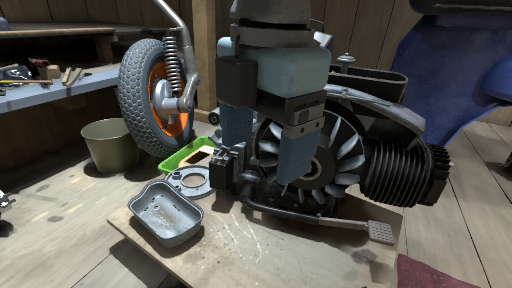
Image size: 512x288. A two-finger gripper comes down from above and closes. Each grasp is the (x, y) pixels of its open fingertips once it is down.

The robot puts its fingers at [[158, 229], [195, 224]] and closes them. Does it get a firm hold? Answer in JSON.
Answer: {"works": false, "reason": "misses"}

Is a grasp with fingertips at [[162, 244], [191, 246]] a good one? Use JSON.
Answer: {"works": false, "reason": "finger_hits_object"}

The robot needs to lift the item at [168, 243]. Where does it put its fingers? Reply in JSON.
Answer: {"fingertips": [[151, 244], [197, 243]]}

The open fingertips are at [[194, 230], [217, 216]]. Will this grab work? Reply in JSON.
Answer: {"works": false, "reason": "off_balance"}

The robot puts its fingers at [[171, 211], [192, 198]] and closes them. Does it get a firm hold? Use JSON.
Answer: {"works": true}

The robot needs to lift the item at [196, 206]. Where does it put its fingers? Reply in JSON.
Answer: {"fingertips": [[174, 211], [183, 192]]}

